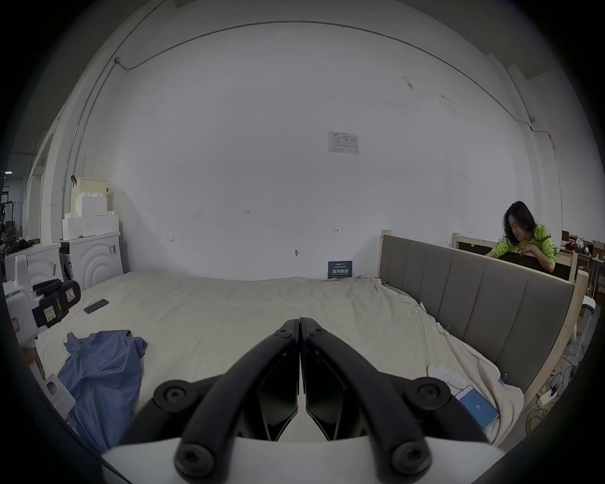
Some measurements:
Comparing how far pixel column 287, row 194 and pixel column 188, row 305 are from the camera, the farther is pixel column 287, row 194.
The distance between the lens and pixel column 309, row 137 is 112.6 cm.
From the lens, pixel column 332, row 251 is about 124.0 cm away.
Between pixel column 292, row 135 and pixel column 287, row 194, the distance is 43.0 cm.
The distance from pixel column 188, row 305 to pixel column 309, row 137 is 127.2 cm.
